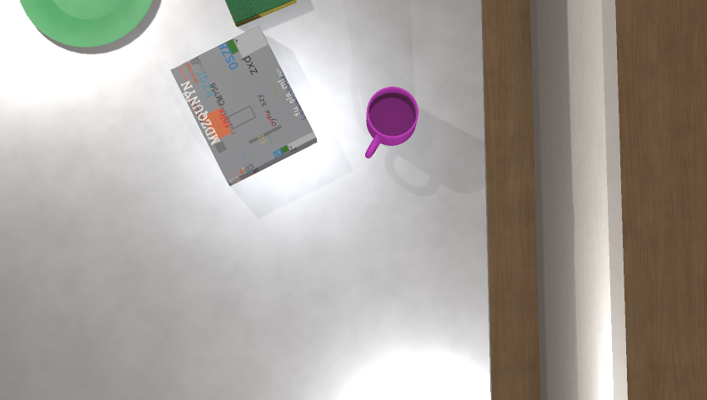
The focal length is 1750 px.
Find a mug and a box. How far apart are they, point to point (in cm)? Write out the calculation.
Mug: pixel (390, 117), depth: about 278.5 cm
Box: pixel (244, 106), depth: about 272.9 cm
Offset across the image: about 22.9 cm
Depth offset = 278.5 - 272.9 = 5.6 cm
Straight-line distance = sqrt(offset across the image^2 + depth offset^2) = sqrt(22.9^2 + 5.6^2) = 23.6 cm
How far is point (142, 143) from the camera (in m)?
2.785
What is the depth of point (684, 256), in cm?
347.4
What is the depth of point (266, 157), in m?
2.722
